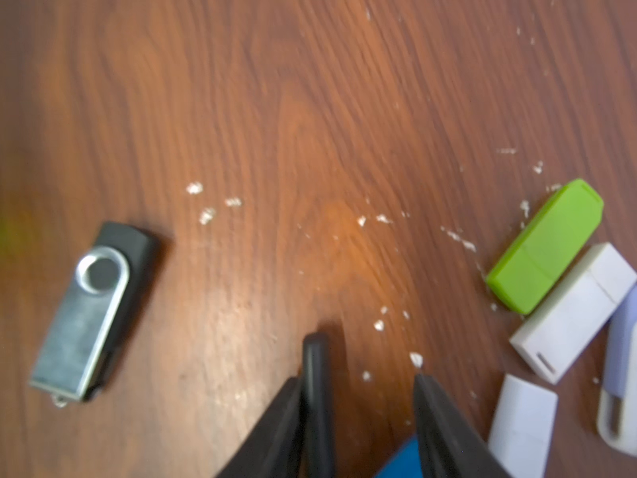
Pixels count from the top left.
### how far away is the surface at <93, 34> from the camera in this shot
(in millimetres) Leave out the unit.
122

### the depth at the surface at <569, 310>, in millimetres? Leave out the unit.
93

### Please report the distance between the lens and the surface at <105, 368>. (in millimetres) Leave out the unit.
100

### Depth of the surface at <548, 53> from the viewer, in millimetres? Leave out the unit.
115

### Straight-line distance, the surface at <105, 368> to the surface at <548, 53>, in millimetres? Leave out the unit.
219

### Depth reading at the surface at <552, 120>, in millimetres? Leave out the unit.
110

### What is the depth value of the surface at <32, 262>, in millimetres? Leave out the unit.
110

